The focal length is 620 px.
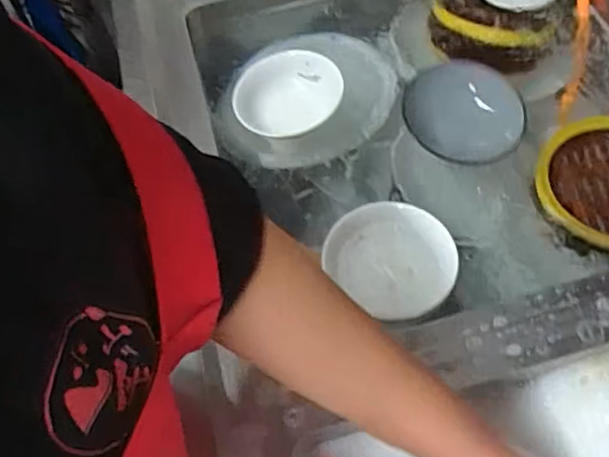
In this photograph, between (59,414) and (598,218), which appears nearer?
(59,414)

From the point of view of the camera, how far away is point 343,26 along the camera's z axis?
0.817 meters

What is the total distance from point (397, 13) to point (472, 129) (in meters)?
0.213

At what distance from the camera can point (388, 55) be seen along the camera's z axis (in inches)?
31.19

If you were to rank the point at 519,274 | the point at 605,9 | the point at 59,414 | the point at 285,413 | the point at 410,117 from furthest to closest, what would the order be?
the point at 605,9
the point at 410,117
the point at 519,274
the point at 285,413
the point at 59,414

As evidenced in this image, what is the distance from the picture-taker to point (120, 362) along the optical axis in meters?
0.278

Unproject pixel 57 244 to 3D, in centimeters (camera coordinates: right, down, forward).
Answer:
(-9.7, 0.6, 24.1)

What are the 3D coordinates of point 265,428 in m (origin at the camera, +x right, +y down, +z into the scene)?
(-0.033, 0.167, 0.515)

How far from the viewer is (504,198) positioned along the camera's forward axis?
2.138 feet

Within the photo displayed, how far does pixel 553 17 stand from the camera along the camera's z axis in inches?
30.49

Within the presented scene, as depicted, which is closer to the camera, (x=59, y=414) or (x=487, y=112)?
(x=59, y=414)

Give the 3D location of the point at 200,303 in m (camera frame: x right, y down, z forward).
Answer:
(-0.054, 0.039, 0.321)

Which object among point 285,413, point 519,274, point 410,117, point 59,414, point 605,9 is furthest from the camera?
point 605,9

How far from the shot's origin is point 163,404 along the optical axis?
31.4 cm

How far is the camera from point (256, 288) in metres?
0.394

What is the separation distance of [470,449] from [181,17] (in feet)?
2.130

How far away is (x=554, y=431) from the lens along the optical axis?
530mm

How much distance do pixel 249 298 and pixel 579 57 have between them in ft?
1.858

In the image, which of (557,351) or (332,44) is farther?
(332,44)

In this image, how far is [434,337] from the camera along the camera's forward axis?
535 millimetres

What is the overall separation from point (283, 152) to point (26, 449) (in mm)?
544

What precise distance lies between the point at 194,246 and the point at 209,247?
0.039ft

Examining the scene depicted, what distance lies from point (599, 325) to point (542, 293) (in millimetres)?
52
